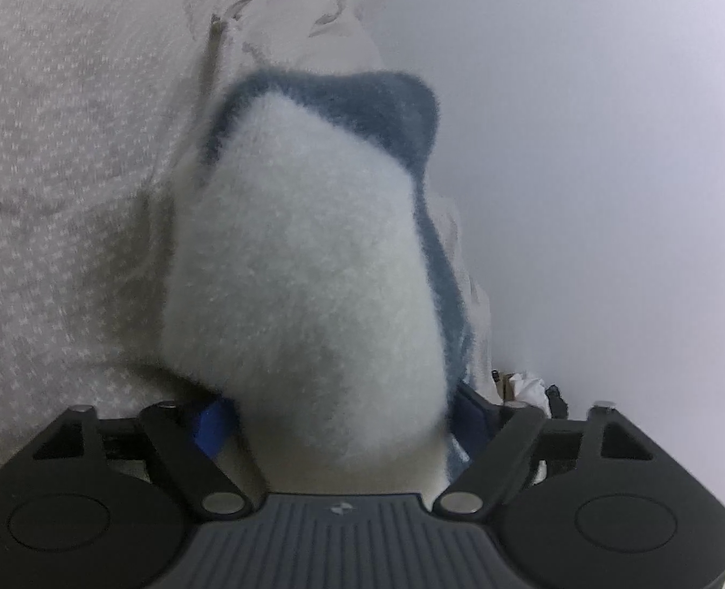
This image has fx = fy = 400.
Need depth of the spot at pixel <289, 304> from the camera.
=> 102mm
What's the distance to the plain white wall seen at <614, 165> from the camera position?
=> 997mm
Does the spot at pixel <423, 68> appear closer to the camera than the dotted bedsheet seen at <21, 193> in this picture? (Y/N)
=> N
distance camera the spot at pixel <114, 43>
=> 132mm
